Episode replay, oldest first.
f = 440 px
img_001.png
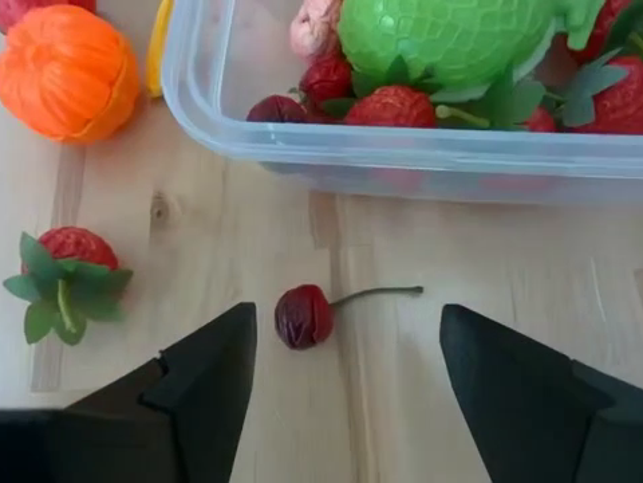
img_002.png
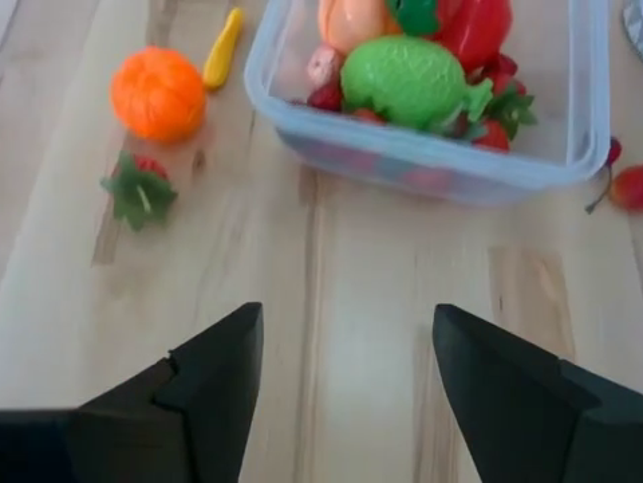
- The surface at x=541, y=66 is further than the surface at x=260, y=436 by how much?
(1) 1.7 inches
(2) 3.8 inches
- (2) 3.8 inches
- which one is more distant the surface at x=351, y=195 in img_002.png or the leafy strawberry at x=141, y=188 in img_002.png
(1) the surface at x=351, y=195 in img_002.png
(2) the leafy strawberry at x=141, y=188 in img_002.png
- (1) the surface at x=351, y=195 in img_002.png
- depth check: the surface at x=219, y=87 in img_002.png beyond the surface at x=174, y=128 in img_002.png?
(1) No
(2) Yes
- (2) Yes
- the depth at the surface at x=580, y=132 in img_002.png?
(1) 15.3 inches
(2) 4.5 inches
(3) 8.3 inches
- (3) 8.3 inches
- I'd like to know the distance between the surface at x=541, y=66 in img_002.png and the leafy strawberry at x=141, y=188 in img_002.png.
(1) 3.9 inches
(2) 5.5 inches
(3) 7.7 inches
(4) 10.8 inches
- (4) 10.8 inches
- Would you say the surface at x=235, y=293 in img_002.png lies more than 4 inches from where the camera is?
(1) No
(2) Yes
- (2) Yes
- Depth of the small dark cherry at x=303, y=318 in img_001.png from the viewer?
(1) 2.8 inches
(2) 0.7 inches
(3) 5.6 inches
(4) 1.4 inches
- (3) 5.6 inches
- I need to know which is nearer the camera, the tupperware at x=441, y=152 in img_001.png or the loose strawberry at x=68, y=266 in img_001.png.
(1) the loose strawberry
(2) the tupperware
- (2) the tupperware
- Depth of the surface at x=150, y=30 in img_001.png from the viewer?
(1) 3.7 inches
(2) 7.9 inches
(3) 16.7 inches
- (2) 7.9 inches
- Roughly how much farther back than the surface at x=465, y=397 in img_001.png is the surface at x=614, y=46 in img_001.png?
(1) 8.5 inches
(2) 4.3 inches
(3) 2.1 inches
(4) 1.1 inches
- (3) 2.1 inches
